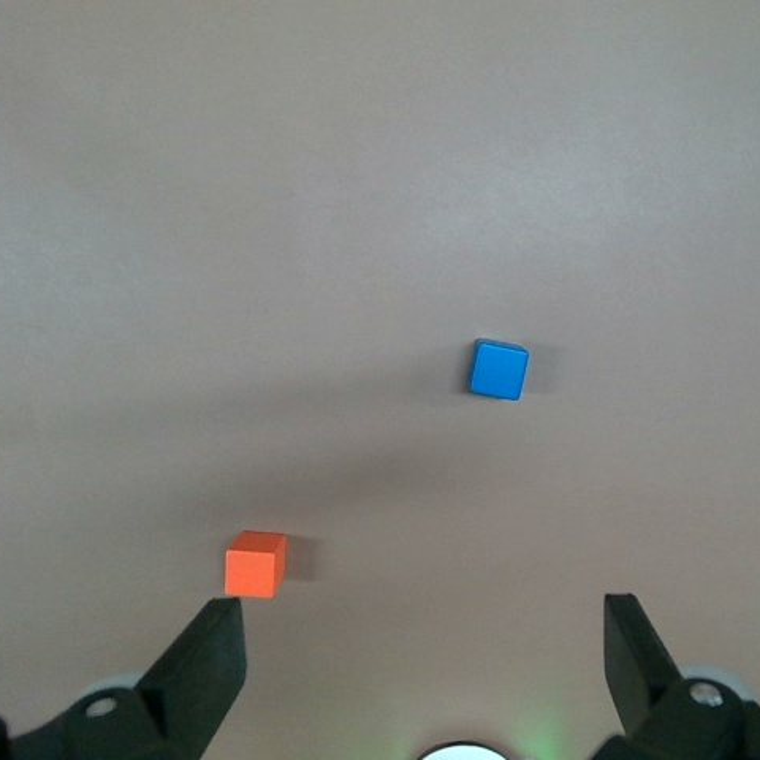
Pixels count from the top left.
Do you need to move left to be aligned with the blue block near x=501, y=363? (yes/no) no
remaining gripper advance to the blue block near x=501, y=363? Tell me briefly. It's 43.7 centimeters.
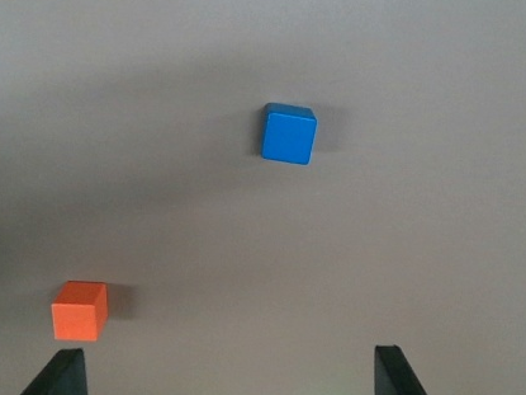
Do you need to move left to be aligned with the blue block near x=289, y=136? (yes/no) no
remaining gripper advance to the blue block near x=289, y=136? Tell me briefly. It's 34.3 centimeters.
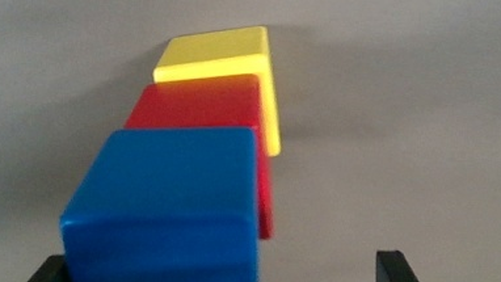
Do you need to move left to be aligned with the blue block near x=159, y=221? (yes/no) yes
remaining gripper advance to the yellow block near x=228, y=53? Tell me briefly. It's 6.7 centimeters.
